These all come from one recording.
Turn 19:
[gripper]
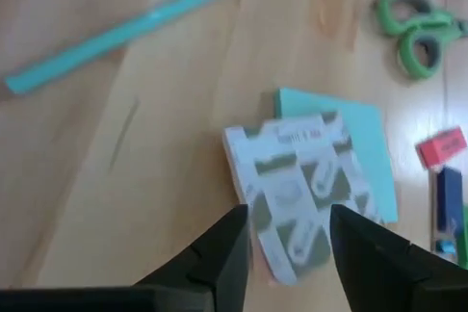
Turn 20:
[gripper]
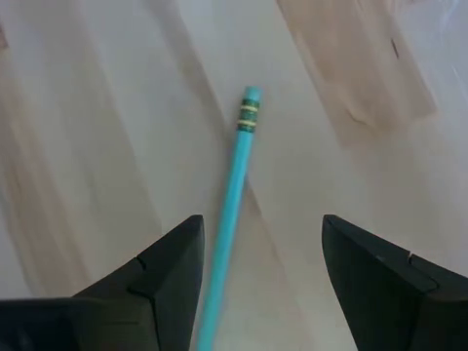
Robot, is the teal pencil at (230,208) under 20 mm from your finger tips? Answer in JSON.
{"value": false}
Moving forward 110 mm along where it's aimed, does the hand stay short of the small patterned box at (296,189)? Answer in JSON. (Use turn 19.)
{"value": false}
